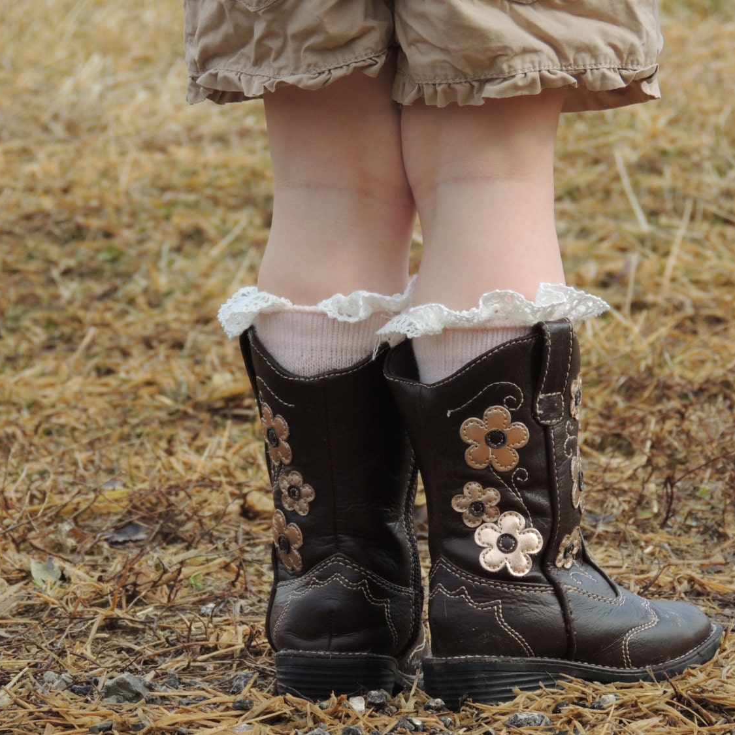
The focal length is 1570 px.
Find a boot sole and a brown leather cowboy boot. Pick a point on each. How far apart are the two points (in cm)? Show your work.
Boot sole: at (537, 673), depth: about 85.5 cm
Brown leather cowboy boot: at (523, 534), depth: about 85.3 cm
Difference in the image plane: about 7.6 cm
Depth difference = 85.5 - 85.3 = 0.2 cm
Total distance = sqrt(difference in the image plane^2 + depth difference^2) = sqrt(7.6^2 + 0.2^2) = 7.6 cm
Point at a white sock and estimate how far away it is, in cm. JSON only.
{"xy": [317, 340], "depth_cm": 86.1}
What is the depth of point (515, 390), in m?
0.836
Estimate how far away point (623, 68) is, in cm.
79.8
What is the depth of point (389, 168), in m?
0.851
